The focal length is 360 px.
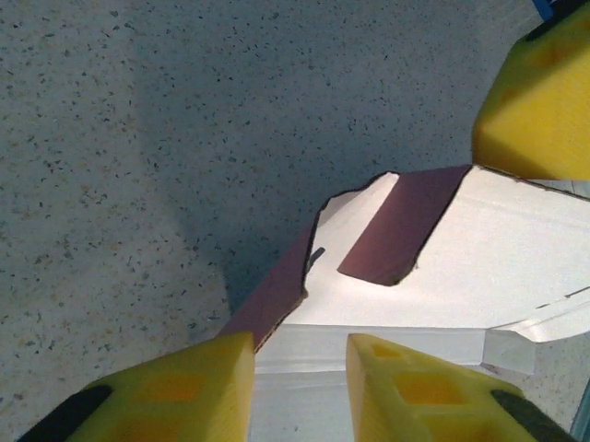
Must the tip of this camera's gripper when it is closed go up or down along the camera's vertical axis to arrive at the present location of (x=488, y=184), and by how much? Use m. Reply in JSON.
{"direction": "up", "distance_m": 0.045}

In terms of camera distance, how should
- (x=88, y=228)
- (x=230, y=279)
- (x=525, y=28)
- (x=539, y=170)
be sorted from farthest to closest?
(x=525, y=28), (x=230, y=279), (x=88, y=228), (x=539, y=170)

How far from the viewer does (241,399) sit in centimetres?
7.8

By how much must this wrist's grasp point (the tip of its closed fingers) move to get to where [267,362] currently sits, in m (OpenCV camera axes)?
(-0.017, 0.046, 0.108)

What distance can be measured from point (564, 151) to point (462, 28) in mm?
348

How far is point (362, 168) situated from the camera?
0.27 metres

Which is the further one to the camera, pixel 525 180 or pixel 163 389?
pixel 525 180

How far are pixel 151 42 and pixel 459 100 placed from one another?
27.4 centimetres

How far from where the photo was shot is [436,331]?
9.66 inches

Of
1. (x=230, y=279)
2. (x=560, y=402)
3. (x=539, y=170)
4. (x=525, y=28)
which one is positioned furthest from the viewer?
(x=525, y=28)

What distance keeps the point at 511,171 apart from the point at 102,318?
17.7cm

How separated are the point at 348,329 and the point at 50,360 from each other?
0.519ft

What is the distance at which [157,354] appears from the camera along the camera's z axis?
0.18 m

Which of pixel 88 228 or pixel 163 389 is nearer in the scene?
pixel 163 389

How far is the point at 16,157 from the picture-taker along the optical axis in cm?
16.8

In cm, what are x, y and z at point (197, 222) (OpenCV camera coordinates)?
(-5.4, 0.1, 20.0)

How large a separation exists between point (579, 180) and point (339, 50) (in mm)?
224

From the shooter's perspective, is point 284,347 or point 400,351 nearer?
point 400,351

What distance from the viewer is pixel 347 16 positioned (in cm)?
29.3

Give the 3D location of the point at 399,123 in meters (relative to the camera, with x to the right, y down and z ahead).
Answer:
(0.086, -0.079, 0.294)

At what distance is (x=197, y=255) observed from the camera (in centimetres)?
19.7

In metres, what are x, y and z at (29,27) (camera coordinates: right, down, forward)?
(-0.136, -0.099, 0.182)

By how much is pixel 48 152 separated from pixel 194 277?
94 mm

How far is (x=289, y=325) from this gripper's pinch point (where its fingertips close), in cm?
12.2

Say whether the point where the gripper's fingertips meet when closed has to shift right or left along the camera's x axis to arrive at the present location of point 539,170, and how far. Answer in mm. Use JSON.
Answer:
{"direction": "right", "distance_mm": 65}

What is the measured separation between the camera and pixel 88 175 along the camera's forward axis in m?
0.18

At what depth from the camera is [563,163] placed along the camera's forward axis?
0.312 feet
